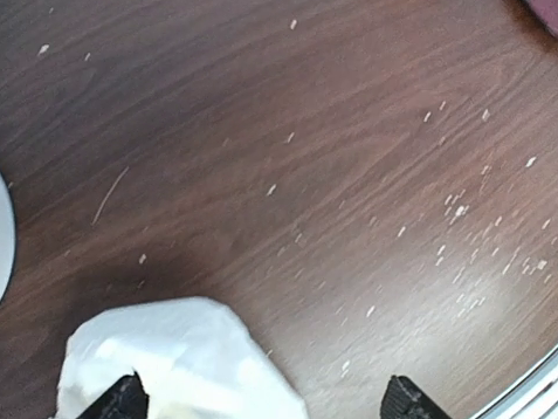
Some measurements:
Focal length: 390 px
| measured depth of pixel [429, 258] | 32.6 cm. |
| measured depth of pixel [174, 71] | 33.0 cm. |
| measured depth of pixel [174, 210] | 31.8 cm. |
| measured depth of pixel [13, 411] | 28.8 cm. |
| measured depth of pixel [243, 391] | 27.8 cm. |
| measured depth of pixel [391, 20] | 34.8 cm. |
